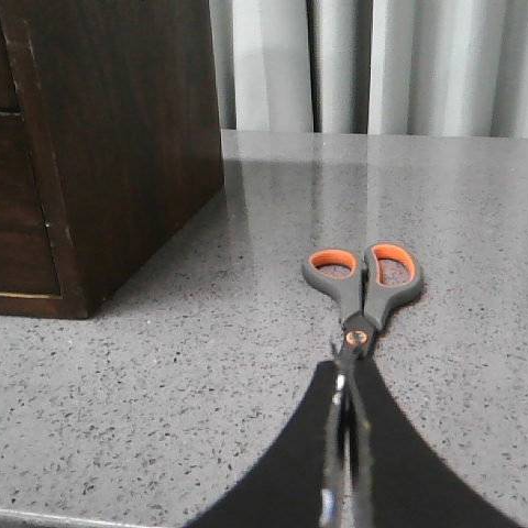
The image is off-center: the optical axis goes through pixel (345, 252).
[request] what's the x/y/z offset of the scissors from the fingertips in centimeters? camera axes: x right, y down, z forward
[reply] (0.0, -0.2, -2.3)
